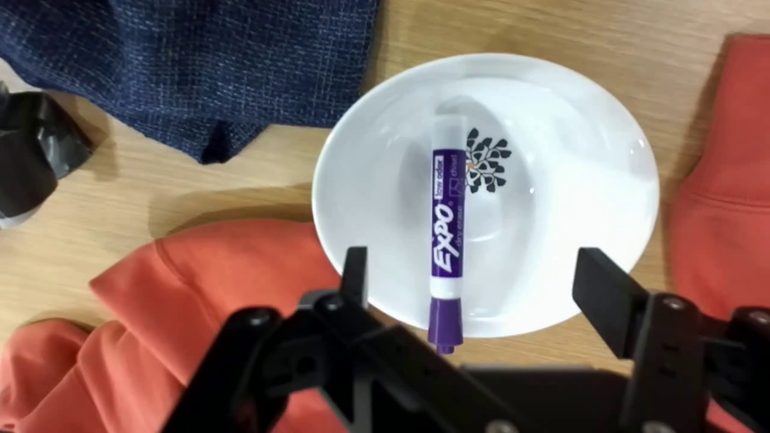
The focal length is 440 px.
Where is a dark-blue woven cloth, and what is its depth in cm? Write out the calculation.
Location: (204, 70)
Edges: (27, 81), (360, 81)
Size in pixels = 360 - 27 = 333 px
Real size ≈ 17.5 cm
Depth = focal length · real size / size in pixels = 440 · 17.5 / 333 = 23.1 cm
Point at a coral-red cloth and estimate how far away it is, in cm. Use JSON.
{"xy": [94, 382], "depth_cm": 30.9}
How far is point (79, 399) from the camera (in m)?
0.317
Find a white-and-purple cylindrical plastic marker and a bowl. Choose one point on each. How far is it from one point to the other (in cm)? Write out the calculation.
White-and-purple cylindrical plastic marker: pixel (450, 125), depth ≈ 22.4 cm
Bowl: pixel (562, 193), depth ≈ 22.3 cm
Gap in the image plane ≈ 6.7 cm
Depth gap = 22.4 - 22.3 = 0.1 cm
Distance = √(gap in the image plane² + depth gap²) = √(6.7² + 0.1²) = 6.7 cm
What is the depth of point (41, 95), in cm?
24.9
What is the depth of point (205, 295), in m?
0.282
